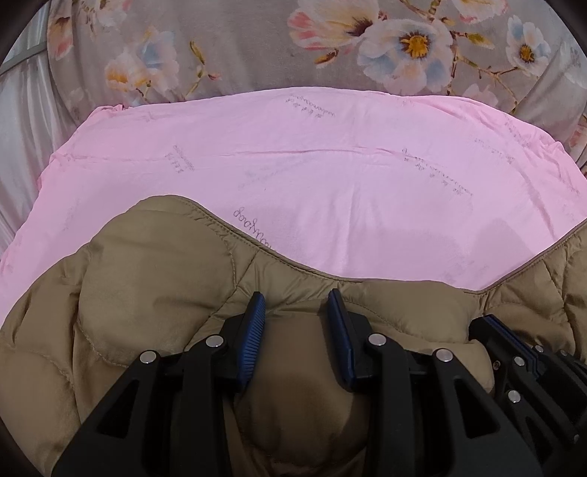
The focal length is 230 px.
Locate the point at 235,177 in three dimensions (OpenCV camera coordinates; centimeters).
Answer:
(-6.8, -7.1, 25.5)

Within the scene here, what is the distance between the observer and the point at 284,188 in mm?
232

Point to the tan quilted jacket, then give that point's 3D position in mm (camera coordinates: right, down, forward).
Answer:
(153, 279), at (-70, 20, 98)

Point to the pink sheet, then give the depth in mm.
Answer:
(332, 171), 244 mm

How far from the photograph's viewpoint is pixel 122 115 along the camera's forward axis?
40.9 centimetres

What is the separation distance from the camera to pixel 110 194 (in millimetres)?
263

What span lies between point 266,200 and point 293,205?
29 mm

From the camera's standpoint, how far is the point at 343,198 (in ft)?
0.705

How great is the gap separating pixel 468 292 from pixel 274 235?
6.36 inches

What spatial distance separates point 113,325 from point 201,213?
0.278ft

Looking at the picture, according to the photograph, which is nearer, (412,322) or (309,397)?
(309,397)

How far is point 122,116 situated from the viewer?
0.402m

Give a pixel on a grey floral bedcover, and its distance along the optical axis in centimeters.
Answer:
(257, 45), 34.5 centimeters

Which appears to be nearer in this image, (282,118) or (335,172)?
(335,172)

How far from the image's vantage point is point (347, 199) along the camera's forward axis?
8.40 inches

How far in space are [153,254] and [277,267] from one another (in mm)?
72

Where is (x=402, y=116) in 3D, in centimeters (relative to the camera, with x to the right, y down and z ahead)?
(18.6, -20.7, 32.0)

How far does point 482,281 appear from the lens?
14.2 cm

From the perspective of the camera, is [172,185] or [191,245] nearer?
[191,245]

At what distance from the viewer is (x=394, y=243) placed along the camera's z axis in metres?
0.178
